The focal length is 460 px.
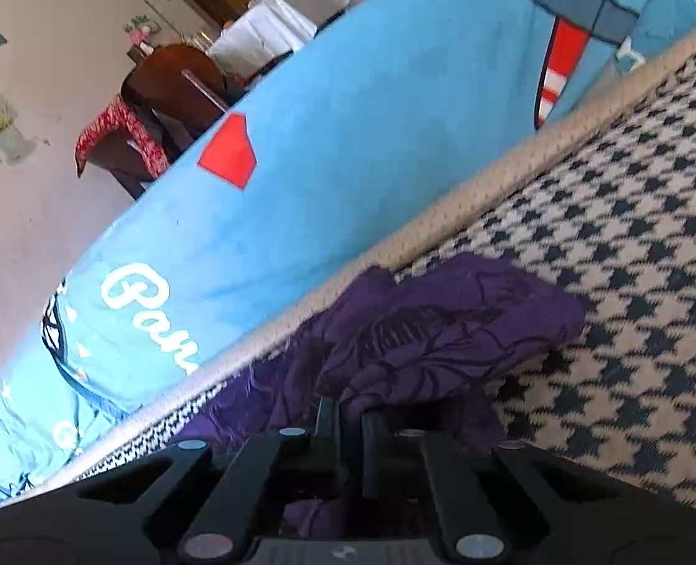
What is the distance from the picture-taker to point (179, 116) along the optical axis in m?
1.412

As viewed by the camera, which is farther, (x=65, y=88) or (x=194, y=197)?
(x=65, y=88)

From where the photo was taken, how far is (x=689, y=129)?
220 millimetres

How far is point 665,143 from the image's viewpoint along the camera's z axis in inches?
9.01

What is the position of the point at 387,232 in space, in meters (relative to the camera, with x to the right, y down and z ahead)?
(0.032, -0.040, 0.371)

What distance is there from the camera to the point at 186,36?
2.649 meters

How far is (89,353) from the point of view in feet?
1.561

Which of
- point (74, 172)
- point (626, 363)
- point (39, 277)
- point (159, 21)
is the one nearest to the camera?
point (626, 363)

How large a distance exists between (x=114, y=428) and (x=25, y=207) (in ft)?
4.902

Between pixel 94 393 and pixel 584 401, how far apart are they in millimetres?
525

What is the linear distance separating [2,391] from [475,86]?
75.3cm

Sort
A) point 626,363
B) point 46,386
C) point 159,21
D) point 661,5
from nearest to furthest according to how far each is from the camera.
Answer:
point 626,363, point 661,5, point 46,386, point 159,21

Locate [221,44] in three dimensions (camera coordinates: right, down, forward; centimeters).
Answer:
(-49.6, -95.1, 161.9)

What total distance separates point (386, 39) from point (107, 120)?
141.8 cm

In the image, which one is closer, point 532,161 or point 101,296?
point 532,161

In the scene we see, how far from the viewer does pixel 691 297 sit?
166 millimetres

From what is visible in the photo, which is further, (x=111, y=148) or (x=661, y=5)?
(x=111, y=148)

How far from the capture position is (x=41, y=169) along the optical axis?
5.266 ft

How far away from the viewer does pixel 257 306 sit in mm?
419

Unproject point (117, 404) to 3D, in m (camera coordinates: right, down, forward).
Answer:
(-0.277, 0.145, 0.494)

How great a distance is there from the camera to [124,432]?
485 mm

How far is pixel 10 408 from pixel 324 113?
2.095 ft

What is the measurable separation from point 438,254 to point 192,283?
232 mm
